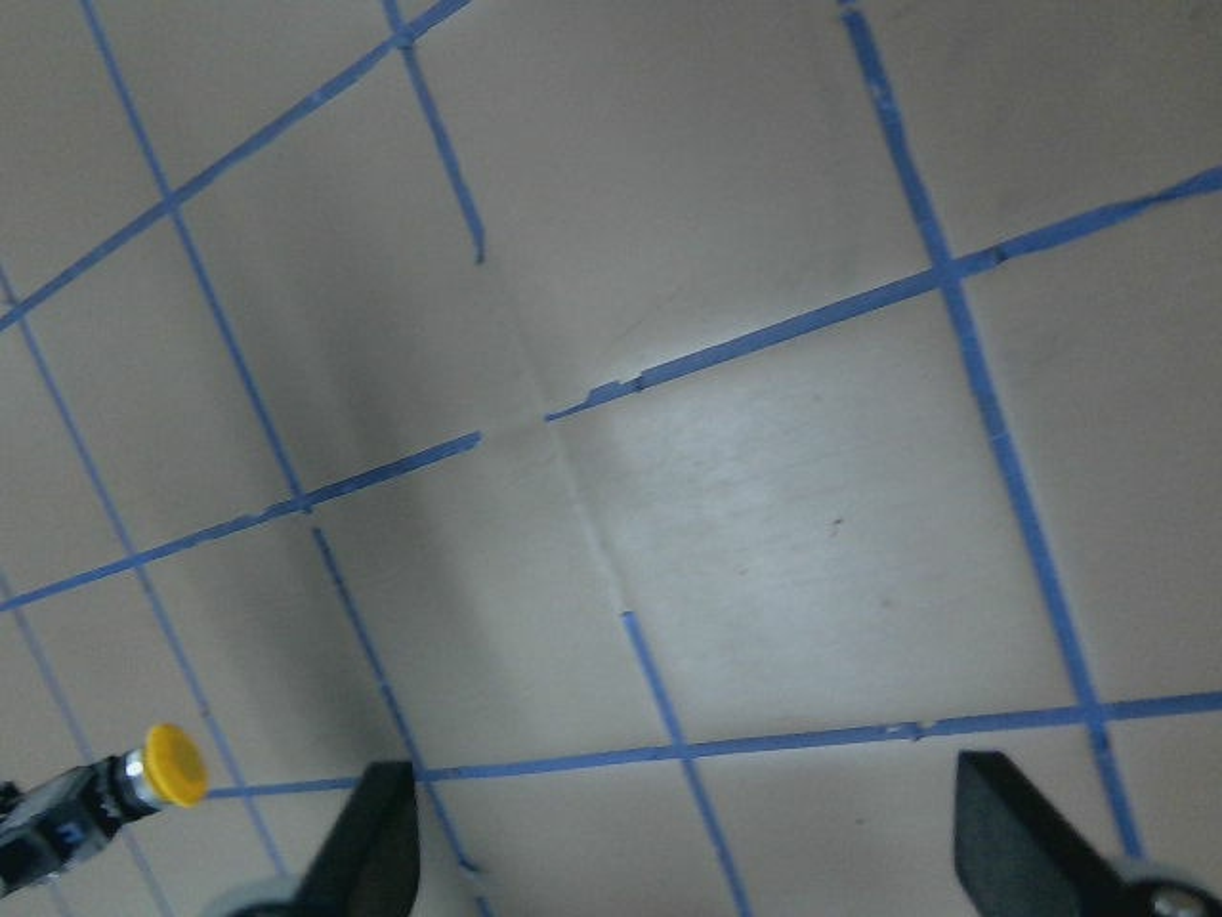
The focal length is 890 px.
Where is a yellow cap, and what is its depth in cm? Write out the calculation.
Position in the image: (176, 772)
Edge pixels: (175, 726), (175, 803)
Apparent size = 803 - 726 = 77 px
True size ≈ 4.9 cm
Distance from the camera = focal length · true size / apparent size = 890 · 4.9 / 77 = 56.6 cm
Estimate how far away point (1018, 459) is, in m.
0.446
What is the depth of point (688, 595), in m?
0.556
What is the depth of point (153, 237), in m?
0.665
